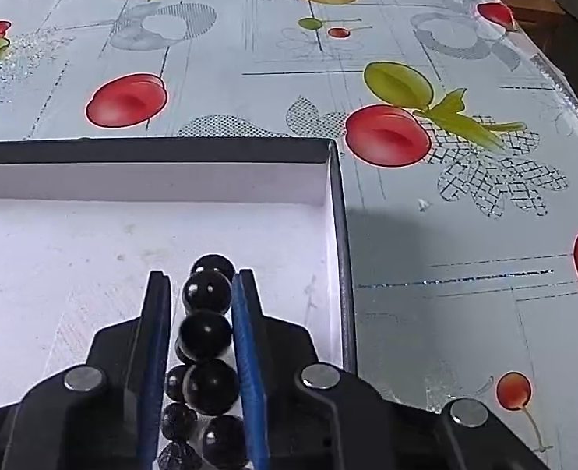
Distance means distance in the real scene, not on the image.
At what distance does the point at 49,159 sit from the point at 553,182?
0.277m

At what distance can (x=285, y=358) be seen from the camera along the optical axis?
3.58 inches

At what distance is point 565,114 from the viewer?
0.291 m

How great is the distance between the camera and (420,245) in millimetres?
224

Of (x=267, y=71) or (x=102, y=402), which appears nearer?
(x=102, y=402)

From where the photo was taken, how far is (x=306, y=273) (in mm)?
211

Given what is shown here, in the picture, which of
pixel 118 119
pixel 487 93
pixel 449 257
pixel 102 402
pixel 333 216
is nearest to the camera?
pixel 102 402

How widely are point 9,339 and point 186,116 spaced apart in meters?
0.167

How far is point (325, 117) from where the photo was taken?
0.280 meters

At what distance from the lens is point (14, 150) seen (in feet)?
0.678

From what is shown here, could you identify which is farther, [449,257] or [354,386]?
[449,257]

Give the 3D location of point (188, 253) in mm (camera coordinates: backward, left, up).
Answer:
(-214, 45, -9)

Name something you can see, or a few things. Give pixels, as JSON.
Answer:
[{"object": "black bead bracelet", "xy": [206, 338]}]

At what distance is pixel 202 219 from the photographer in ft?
0.742

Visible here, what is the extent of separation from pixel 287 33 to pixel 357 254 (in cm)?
20.4

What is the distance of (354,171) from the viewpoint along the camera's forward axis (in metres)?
0.253

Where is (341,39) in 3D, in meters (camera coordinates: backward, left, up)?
(-0.338, -0.043, 0.144)

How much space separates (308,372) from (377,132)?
0.212 metres
